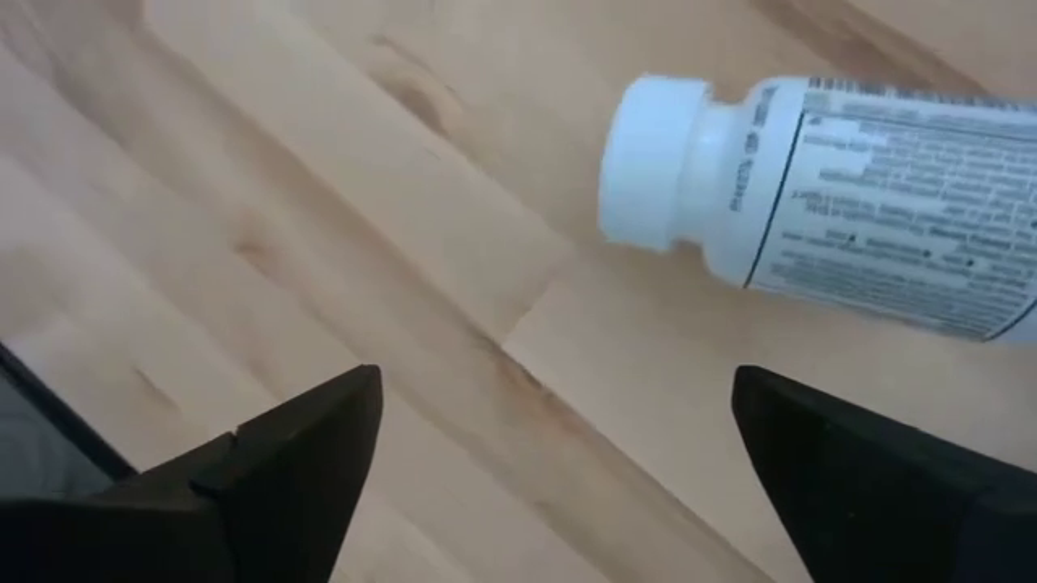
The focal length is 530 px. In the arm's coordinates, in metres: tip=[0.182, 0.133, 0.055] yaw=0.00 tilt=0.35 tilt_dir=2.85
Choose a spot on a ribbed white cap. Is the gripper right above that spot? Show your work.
Ribbed white cap: pixel (665, 99)
Going straight down, the gripper lands at: (617, 300)
Error right in the image ≈ 0.014 m
Error up in the image ≈ 0.058 m
Image right, in the arm's axes = (cos(yaw), sin(yaw)) = (cos(0.00), sin(0.00)) = (1.000, 0.000)
Image up, in the arm's axes = (-sin(yaw), cos(yaw)) = (0.000, 1.000)
Move = error right × image right + error up × image up = 0.014 × (1.000, 0.000) + 0.058 × (0.000, 1.000) = (0.014, 0.058) m
Goal = tip + move = (0.182, 0.133) + (0.014, 0.058) = (0.196, 0.191) m
Length of the move = √(0.014² + 0.058²) = 0.060 m
Lined up (within 0.02 m)? 0.060 ≥ 0.02, so no
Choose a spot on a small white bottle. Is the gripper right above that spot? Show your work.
Small white bottle: pixel (848, 188)
Going straight down, the gripper lands at: (617, 300)
Error right in the image ≈ 0.049 m
Error up in the image ≈ 0.041 m
Image right, in the arm's axes = (cos(yaw), sin(yaw)) = (cos(0.00), sin(0.00)) = (1.000, 0.000)
Image up, in the arm's axes = (-sin(yaw), cos(yaw)) = (0.000, 1.000)
Move = error right × image right + error up × image up = 0.049 × (1.000, 0.000) + 0.041 × (0.000, 1.000) = (0.049, 0.041) m
Goal = tip + move = (0.182, 0.133) + (0.049, 0.041) = (0.231, 0.174) m
Length of the move = √(0.049² + 0.041²) = 0.064 m
Lined up (within 0.02 m)? 0.064 ≥ 0.02, so no
